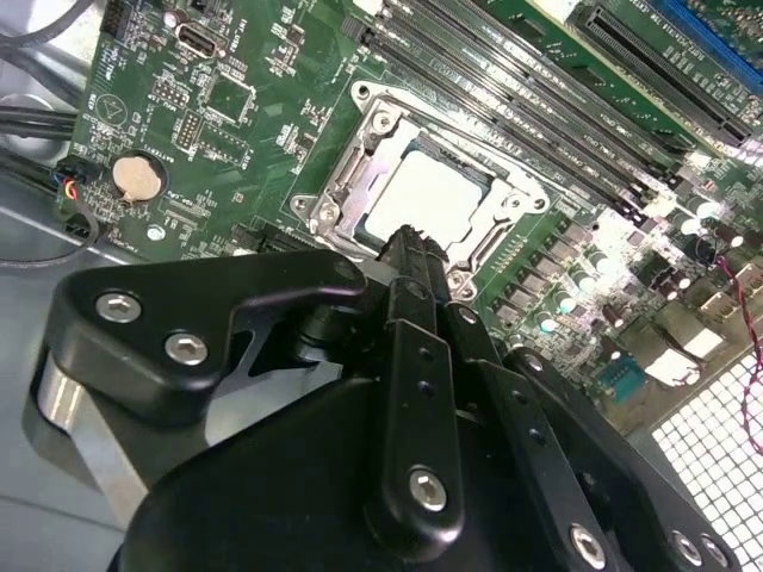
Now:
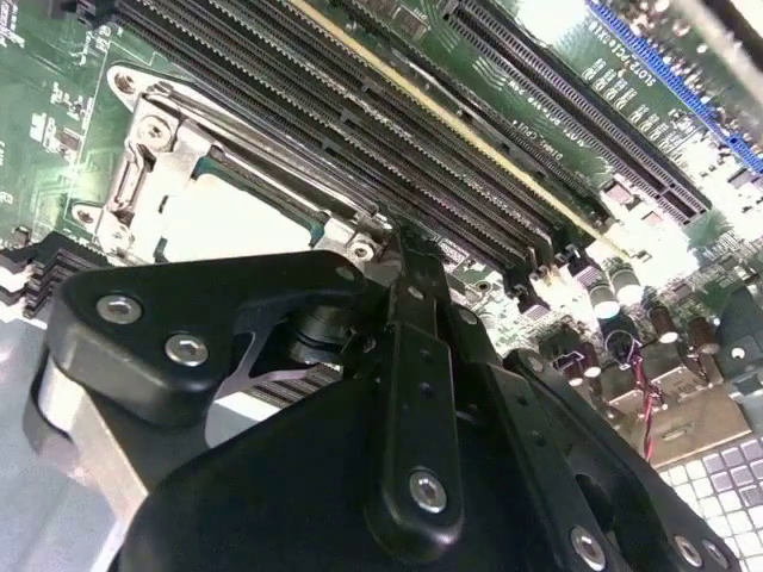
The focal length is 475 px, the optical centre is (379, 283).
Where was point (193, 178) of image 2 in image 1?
[403, 156]
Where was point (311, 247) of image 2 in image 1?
[480, 203]
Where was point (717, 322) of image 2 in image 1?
out of view
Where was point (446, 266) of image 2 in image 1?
[570, 211]
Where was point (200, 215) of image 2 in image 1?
[402, 186]
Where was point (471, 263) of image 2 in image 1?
[588, 206]
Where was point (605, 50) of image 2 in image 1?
[673, 40]
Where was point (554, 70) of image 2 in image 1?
[651, 50]
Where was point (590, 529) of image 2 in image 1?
on the gripper
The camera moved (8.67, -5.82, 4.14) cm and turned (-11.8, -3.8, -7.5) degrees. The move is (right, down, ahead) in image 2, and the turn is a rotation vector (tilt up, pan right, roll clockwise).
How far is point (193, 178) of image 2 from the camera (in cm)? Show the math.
Match in image 1: (403, 156)
Lens distortion: small
Without the rotation = (403, 156) rotated by (11.8, 3.8, 7.5) degrees = (463, 49)
Shift in x = 463 - 193 = 270 px
Pixels from centre = 463 - 379 = 84 px
Depth = (focal length · move right - pixels from centre · move ahead) / shift = (475 · 8.67 - 84 · 4.14) / 270 = (4118.25 - 347.76) / 270 = 3770.49 / 270 = 14.0 cm
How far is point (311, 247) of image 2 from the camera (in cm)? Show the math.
Match in image 1: (480, 203)
Lens distortion: small
Without the rotation = (480, 203) rotated by (11.8, 3.8, 7.5) degrees = (537, 113)
Shift in x = 537 - 311 = 226 px
Pixels from centre = 537 - 379 = 158 px
Depth = (focal length · move right - pixels from centre · move ahead) / shift = (475 · 8.67 - 158 · 4.14) / 226 = (4118.25 - 654.12) / 226 = 3464.13 / 226 = 15.3 cm
